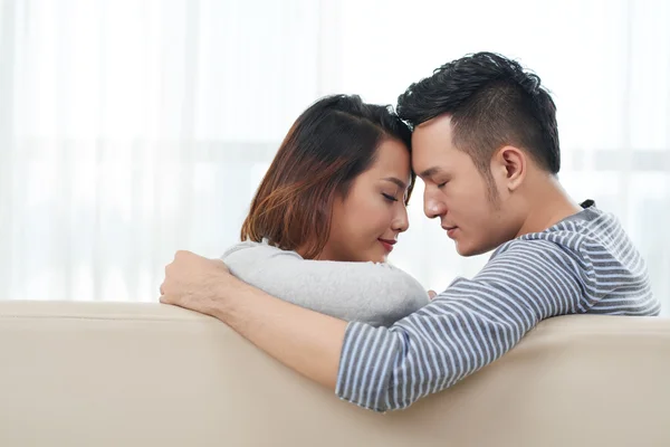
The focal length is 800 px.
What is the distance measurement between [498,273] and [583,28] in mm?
2885

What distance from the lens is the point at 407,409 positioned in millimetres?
1090

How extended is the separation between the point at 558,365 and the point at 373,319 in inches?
10.5

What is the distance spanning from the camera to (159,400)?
1.10m

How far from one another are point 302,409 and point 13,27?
3.26 metres

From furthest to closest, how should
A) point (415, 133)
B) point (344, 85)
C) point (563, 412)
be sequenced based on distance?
point (344, 85) → point (415, 133) → point (563, 412)

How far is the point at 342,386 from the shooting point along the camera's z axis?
40.8 inches

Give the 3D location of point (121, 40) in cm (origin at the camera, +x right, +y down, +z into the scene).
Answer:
(-100, -85, 372)

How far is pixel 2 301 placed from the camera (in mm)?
1137

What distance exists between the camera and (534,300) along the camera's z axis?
3.60 ft

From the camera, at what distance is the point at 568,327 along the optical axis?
107 centimetres

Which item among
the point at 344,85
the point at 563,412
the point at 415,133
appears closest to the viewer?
the point at 563,412

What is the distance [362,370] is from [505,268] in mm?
263

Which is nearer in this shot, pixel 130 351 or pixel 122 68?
pixel 130 351

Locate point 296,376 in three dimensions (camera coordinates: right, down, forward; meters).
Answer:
(-0.05, 0.21, 1.09)

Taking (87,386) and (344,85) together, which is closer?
(87,386)

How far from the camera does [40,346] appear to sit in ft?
3.62

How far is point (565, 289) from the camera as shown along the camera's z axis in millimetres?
1149

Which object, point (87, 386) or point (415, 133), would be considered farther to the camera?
point (415, 133)

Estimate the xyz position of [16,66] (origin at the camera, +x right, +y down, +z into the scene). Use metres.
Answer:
(-1.50, -0.74, 3.76)

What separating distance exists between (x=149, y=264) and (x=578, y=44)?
2235 mm

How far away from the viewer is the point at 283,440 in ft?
3.59

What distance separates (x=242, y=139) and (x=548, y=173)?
2315mm
